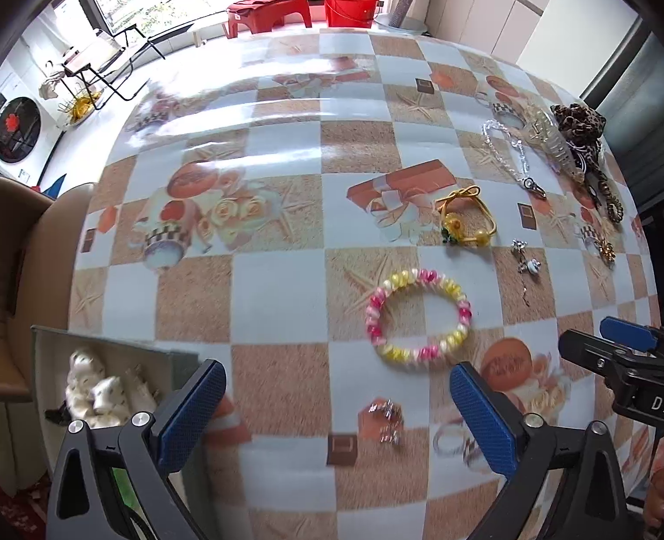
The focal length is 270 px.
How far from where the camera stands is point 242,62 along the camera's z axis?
24.4 cm

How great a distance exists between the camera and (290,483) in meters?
0.138

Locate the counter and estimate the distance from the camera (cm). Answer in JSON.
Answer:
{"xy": [281, 292], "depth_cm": 17.5}

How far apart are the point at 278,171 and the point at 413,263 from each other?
12.5cm

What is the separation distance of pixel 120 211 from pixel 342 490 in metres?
0.302

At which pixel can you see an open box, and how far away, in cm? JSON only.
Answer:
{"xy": [116, 380], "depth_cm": 13.8}

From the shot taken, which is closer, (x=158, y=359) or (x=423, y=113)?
(x=158, y=359)

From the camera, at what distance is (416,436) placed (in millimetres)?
148

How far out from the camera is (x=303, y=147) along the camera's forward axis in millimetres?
208

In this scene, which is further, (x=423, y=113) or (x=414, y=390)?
(x=423, y=113)

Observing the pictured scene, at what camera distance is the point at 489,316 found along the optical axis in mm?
170

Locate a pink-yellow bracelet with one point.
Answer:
(419, 318)

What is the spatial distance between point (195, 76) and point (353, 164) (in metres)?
0.253

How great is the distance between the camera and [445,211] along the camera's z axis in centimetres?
18.7

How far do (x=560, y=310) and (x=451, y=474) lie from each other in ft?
0.535

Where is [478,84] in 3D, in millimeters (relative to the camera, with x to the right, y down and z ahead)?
(181, -237, 240)

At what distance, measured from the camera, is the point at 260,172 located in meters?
0.202

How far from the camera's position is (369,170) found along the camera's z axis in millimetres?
202

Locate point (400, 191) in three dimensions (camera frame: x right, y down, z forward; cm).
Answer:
(5.3, -6.1, 19.7)
